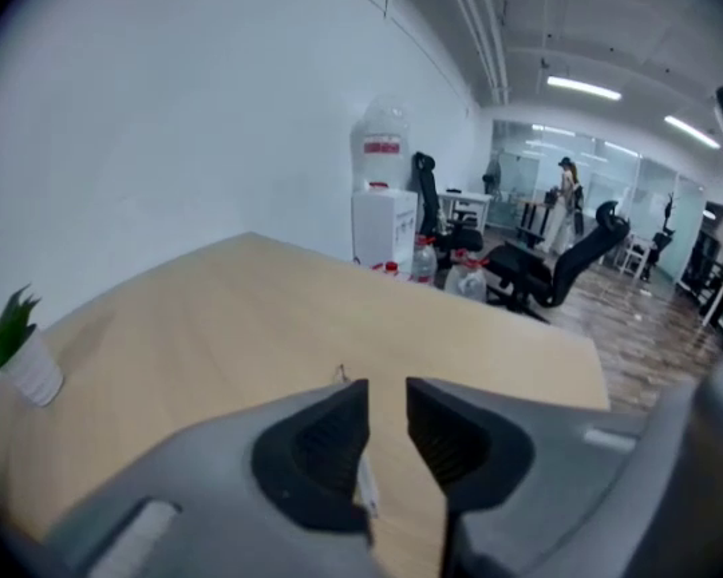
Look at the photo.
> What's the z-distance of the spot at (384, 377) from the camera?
218mm.
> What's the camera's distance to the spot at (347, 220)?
1183mm.
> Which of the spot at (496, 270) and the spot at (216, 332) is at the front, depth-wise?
The spot at (216, 332).
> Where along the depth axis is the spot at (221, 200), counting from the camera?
621mm.
